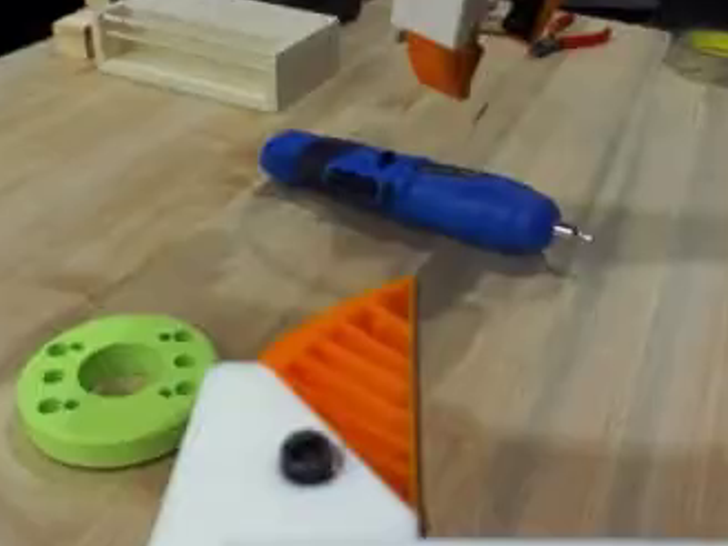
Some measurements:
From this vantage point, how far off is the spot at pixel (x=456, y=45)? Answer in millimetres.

About 331 mm.

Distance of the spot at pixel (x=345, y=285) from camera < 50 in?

Yes.

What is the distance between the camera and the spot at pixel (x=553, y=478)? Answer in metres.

About 0.362 m.

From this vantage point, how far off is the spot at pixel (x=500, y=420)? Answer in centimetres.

About 39.1 cm.

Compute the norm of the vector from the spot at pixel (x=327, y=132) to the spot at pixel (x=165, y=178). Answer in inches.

About 5.5 in.

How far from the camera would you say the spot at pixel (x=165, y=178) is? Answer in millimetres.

About 571 mm.

